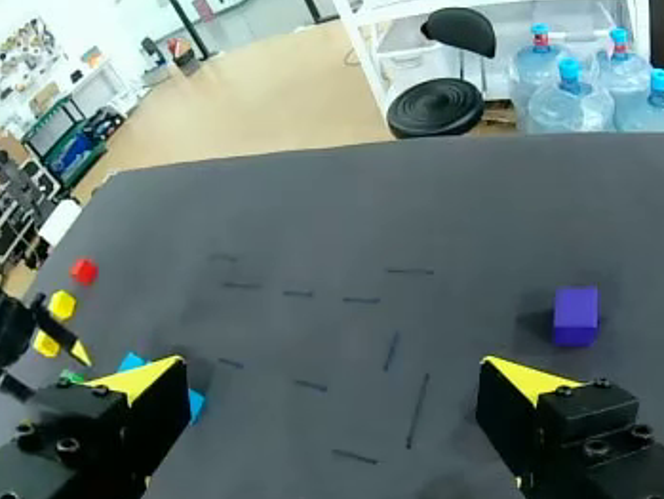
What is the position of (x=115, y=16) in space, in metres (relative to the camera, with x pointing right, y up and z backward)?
(-2.542, 2.624, -3.571)

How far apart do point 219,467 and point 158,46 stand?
15.588 ft

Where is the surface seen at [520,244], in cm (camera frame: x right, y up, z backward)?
(15.7, 0.2, -31.1)

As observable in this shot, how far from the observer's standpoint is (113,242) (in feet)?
1.996

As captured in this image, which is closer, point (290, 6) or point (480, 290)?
point (480, 290)

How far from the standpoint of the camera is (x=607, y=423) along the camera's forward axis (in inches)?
2.42

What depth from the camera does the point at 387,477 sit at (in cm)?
24.1

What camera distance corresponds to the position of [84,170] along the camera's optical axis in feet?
10.996

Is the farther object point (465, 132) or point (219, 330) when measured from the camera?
point (465, 132)

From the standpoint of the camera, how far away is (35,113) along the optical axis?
10.337ft

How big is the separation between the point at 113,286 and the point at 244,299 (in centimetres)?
26.3

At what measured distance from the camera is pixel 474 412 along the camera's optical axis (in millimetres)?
245

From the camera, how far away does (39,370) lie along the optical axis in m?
0.487

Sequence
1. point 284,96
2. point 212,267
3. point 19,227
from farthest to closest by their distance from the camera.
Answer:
1. point 19,227
2. point 284,96
3. point 212,267

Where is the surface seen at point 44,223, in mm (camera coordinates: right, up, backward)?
(-1975, 139, -2251)

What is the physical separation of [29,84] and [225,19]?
2.212 metres

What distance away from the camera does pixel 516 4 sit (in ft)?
3.977

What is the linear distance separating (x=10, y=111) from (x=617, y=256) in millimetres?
4609

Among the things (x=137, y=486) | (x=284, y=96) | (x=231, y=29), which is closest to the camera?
(x=137, y=486)

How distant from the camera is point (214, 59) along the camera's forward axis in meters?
3.837

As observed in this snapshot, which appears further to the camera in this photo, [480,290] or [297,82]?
[297,82]

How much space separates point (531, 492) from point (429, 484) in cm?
18.8

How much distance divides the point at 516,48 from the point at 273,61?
2.262 meters
